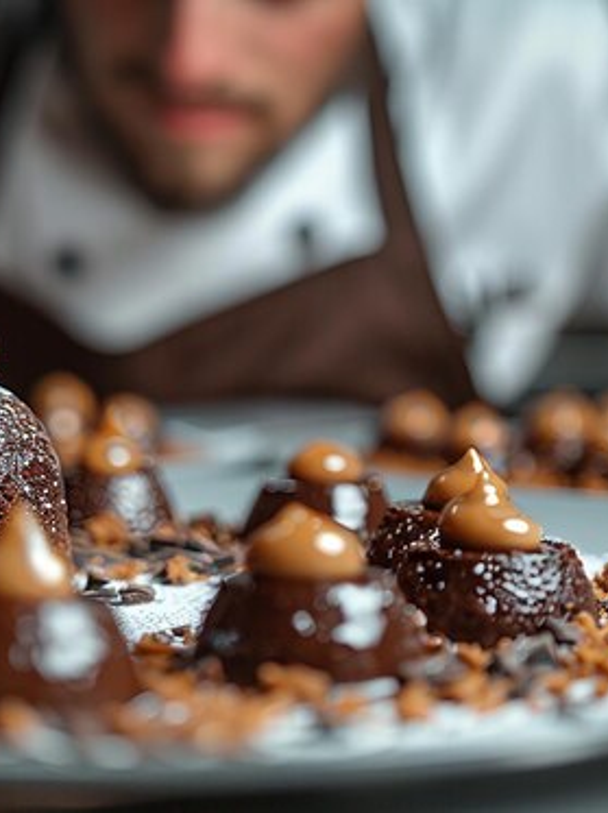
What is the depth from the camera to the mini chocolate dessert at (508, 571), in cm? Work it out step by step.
Edges: (466, 491), (592, 613)
Physical size across the view ≈ 3.5 cm
Size in the image = √((592 − 466)² + (613 − 491)²) = 175 px
Focal length ≈ 1900 px
Depth = focal length × physical size / size in the image = 1900 × 3.5 / 175 = 38.0 cm
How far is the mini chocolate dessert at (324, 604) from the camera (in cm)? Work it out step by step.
Edges: (200, 628), (421, 627)
Physical size across the view ≈ 3.9 cm
Size in the image = √((421 − 200)² + (628 − 627)²) = 221 px
Depth = focal length × physical size / size in the image = 1900 × 3.9 / 221 = 33.5 cm
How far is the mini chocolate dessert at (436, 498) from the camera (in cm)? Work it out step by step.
Edges: (368, 553), (494, 469)
Physical size across the view ≈ 3.4 cm
Size in the image = √((494 − 368)² + (553 − 469)²) = 151 px
Depth = focal length × physical size / size in the image = 1900 × 3.4 / 151 = 42.8 cm
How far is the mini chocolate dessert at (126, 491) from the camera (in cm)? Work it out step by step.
Edges: (67, 494), (168, 495)
Physical size across the view ≈ 2.8 cm
Size in the image = √((168 − 67)² + (495 − 494)²) = 101 px
Depth = focal length × physical size / size in the image = 1900 × 2.8 / 101 = 52.7 cm
